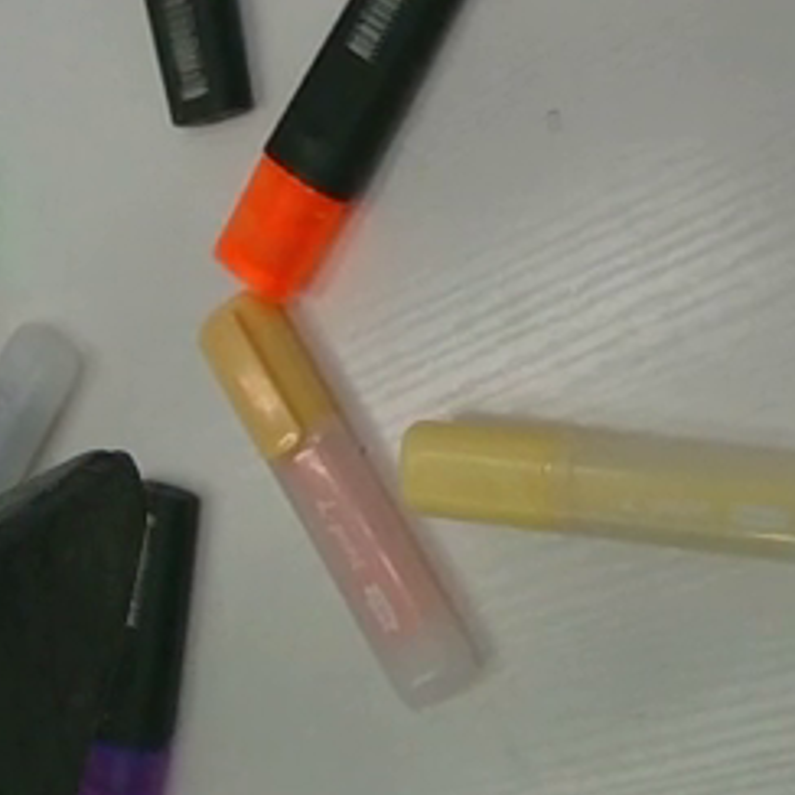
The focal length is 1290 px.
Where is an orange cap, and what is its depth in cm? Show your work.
Pixel: (281, 229)
Endpoints: (245, 281), (304, 188)
Size in the image = √((304 − 245)² + (281 − 188)²) = 110 px
True size ≈ 3.0 cm
Depth = focal length × true size ÷ size in the image = 1290 × 3.0 ÷ 110 = 35.2 cm
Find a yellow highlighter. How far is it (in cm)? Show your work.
Pixel: (790, 506)
Endpoints: (637, 539), (650, 438)
Size in the image = √((650 − 637)² + (539 − 438)²) = 102 px
True size ≈ 2.3 cm
Depth = focal length × true size ÷ size in the image = 1290 × 2.3 ÷ 102 = 29.1 cm
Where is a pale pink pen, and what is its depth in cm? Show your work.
Pixel: (268, 376)
Endpoints: (229, 305), (451, 692)
Size in the image = √((451 − 229)² + (692 − 305)²) = 446 px
True size ≈ 11.6 cm
Depth = focal length × true size ÷ size in the image = 1290 × 11.6 ÷ 446 = 33.6 cm
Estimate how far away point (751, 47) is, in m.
0.297
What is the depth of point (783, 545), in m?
0.288
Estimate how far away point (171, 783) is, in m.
0.371
